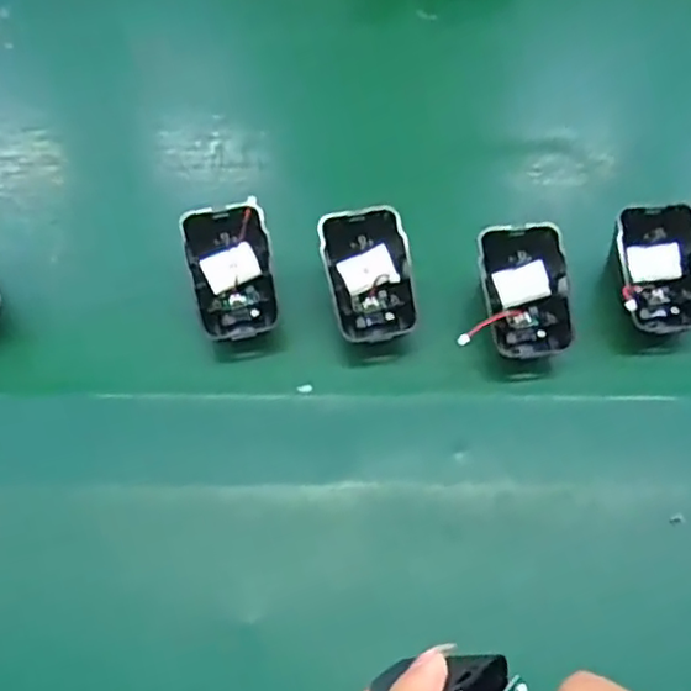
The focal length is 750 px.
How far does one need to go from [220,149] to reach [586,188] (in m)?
0.374

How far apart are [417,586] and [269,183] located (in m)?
0.548

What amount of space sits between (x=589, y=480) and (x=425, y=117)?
502mm

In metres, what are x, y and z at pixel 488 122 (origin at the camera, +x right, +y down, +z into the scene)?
(0.140, -0.215, 0.762)

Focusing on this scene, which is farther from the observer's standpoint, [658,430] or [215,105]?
[215,105]

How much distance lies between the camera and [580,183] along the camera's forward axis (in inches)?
30.55

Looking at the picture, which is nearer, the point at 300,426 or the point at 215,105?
the point at 300,426

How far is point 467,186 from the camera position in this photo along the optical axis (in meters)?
0.787

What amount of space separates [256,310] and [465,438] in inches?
5.22

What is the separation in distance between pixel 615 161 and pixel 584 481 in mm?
500

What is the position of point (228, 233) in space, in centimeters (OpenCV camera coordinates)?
(-6.2, -5.8, 41.1)

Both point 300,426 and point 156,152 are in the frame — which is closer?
point 300,426

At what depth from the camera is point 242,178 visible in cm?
80.3

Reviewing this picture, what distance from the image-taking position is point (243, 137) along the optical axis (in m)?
0.794

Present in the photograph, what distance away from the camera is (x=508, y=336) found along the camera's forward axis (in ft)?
1.332

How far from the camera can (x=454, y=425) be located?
372mm

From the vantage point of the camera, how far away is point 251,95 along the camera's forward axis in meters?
0.779

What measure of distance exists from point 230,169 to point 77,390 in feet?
1.460

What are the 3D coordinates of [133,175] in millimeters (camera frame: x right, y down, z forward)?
(-213, -167, 790)

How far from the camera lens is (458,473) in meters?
0.365

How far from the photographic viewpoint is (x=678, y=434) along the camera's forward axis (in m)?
0.370
